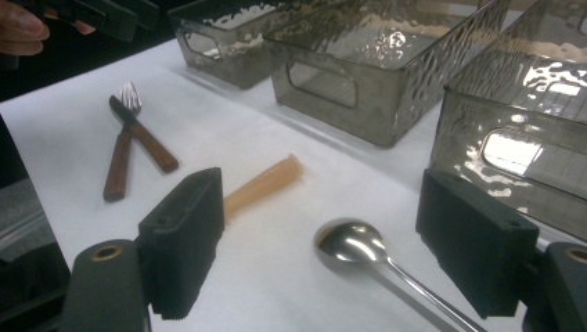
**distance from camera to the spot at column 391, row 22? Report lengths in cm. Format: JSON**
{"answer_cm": 45.4}

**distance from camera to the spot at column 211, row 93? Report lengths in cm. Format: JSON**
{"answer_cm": 38.8}

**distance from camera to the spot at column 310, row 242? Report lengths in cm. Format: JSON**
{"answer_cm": 21.0}

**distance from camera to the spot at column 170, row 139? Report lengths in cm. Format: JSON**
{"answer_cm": 32.3}

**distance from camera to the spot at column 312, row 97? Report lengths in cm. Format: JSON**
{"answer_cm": 29.8}

